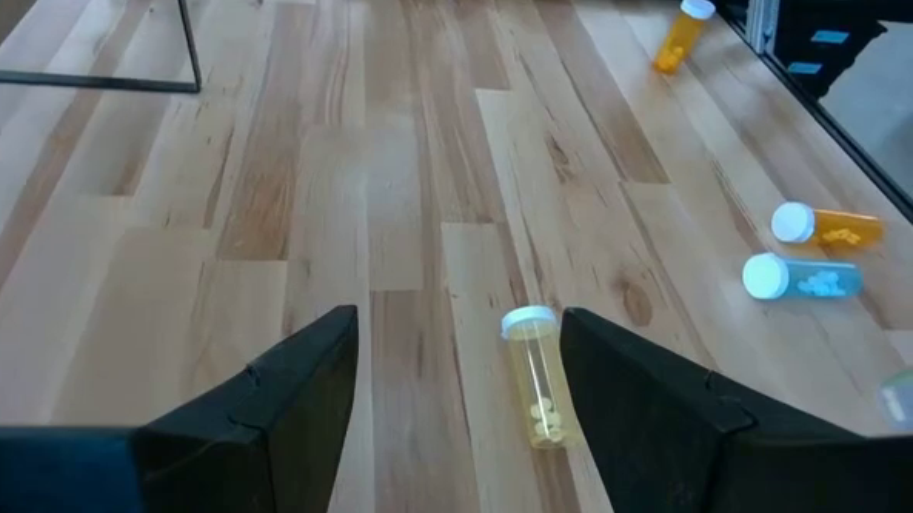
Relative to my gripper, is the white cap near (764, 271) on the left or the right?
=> Right.
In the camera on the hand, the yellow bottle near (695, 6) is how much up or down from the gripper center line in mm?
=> 101 mm up.
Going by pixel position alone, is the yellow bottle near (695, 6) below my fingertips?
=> No.
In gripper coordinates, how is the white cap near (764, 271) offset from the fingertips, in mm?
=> 190 mm right / 59 mm down / 173 mm forward.
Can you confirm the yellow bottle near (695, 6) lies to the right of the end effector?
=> Yes.
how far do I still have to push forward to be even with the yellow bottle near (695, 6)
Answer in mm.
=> 363 mm.
